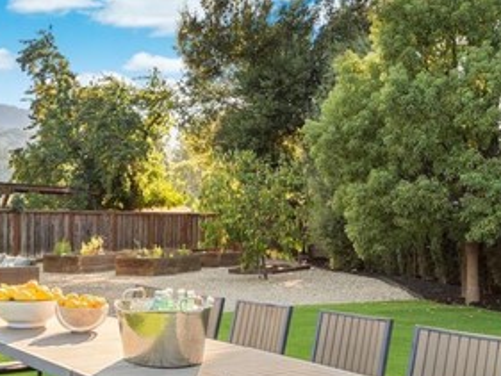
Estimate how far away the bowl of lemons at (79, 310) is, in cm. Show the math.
Edges: (56, 311), (108, 311)
Actual size ≈ 30.4 cm
Apparent size = 108 − 56 = 52 px
Focal length ≈ 710 px
Depth = focal length × actual size / apparent size = 710 × 30.4 / 52 = 415.1 cm
